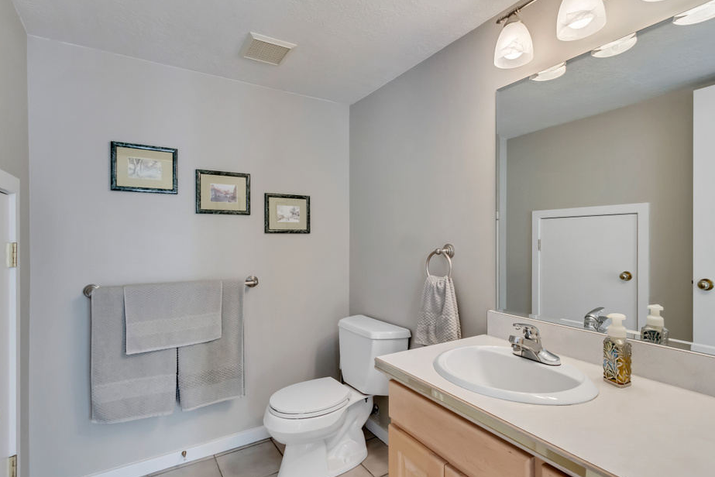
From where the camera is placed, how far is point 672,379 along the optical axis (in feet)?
3.38

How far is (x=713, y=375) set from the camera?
96 centimetres

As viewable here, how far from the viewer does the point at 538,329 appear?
55.1 inches

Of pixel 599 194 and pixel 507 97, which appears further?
pixel 507 97

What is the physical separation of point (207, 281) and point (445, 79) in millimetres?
1701

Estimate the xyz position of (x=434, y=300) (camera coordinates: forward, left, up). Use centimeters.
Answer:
(183, -38, -31)

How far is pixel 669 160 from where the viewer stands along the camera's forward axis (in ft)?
3.48

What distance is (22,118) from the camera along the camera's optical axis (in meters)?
1.70

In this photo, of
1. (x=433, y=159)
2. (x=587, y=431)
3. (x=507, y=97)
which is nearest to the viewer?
(x=587, y=431)

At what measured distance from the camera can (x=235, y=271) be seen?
7.59ft

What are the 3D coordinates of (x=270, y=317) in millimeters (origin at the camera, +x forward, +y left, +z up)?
(2420, 555, -511)

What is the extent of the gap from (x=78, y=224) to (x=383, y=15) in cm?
179

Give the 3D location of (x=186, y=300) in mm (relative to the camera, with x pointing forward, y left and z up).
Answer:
(2071, 934, -341)

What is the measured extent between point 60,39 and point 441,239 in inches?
83.5

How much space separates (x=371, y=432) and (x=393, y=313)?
2.77 feet

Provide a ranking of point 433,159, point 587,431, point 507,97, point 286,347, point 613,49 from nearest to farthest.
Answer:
point 587,431 → point 613,49 → point 507,97 → point 433,159 → point 286,347

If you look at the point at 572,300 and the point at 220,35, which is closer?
the point at 572,300

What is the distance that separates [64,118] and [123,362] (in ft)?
4.14

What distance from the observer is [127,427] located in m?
2.03

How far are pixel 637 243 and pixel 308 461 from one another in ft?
5.98

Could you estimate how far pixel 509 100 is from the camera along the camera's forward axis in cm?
156

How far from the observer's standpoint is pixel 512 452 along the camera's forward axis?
835 mm
